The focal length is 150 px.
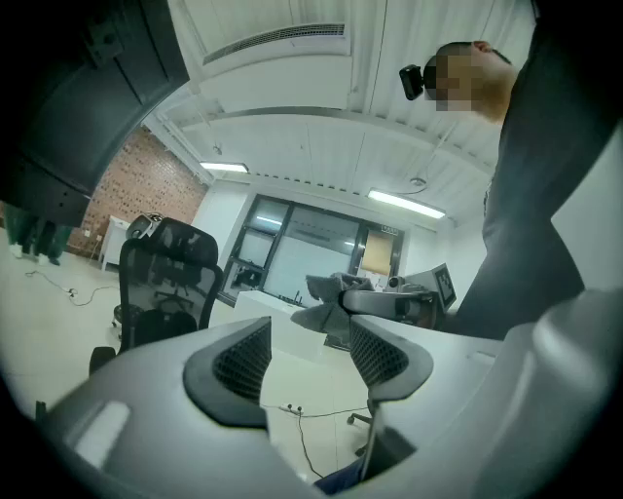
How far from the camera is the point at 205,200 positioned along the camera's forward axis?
340.3 cm

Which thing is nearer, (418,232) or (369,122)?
(369,122)

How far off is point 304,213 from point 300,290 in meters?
1.76

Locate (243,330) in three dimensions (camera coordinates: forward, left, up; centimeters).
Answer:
(8.5, 4.5, -5.7)

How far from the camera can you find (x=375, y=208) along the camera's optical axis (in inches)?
111.04

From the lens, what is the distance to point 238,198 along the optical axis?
330.4cm

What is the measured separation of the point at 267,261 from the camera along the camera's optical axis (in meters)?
3.15

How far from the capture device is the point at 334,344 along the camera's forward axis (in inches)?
98.95

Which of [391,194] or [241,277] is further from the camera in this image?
[241,277]

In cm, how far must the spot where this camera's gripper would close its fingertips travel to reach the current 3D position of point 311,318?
7.7

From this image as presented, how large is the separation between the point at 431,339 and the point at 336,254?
3.07 meters

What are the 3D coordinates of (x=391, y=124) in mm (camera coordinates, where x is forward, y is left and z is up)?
(1286, -934, 1415)

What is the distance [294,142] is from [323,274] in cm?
247.3

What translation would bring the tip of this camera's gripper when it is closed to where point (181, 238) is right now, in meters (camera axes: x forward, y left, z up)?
(0.462, 0.631, 0.091)

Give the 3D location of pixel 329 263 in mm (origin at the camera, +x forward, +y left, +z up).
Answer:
(3042, -382, -367)

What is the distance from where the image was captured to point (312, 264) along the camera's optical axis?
3.07m

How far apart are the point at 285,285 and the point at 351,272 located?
54.93 inches

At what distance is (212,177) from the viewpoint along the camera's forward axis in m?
3.36

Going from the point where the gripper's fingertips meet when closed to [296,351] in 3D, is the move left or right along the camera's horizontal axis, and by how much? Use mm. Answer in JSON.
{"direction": "left", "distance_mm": 222}

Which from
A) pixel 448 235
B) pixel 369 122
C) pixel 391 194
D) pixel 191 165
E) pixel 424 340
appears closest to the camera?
pixel 424 340

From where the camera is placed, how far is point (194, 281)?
2.089 ft

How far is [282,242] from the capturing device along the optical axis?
3.28 metres

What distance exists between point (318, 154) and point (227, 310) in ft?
10.93

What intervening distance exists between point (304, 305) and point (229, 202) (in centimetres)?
300.6

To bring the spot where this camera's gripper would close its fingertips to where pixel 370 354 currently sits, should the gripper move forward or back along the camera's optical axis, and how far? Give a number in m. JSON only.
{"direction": "back", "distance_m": 0.028}

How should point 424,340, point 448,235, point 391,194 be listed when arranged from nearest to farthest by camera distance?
point 424,340 < point 391,194 < point 448,235
